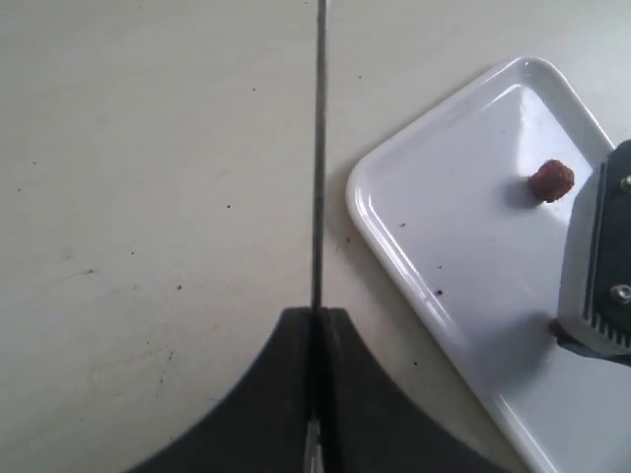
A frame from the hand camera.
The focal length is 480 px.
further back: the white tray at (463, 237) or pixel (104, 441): The white tray at (463, 237)
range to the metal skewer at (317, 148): 30 cm
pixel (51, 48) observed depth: 27 cm
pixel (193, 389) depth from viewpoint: 25 cm
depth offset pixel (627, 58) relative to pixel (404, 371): 10 cm
